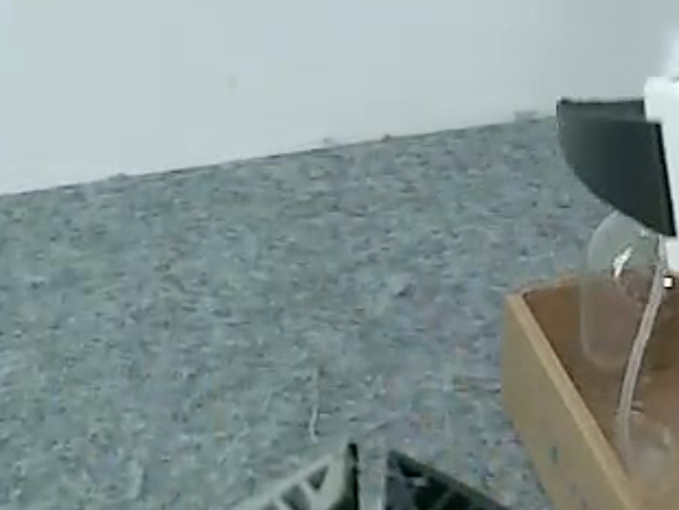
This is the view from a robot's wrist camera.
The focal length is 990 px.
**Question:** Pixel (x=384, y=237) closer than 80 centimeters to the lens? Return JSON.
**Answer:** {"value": true}

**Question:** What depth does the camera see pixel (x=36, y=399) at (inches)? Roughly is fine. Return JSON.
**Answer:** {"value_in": 19}

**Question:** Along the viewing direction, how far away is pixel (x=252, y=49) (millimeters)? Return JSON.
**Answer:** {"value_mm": 593}

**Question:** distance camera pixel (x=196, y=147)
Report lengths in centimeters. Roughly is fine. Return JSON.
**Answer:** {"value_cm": 63}

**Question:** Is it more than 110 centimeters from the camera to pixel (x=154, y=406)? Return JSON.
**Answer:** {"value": false}

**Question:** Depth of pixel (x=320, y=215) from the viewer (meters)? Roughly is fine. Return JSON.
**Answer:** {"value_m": 0.58}

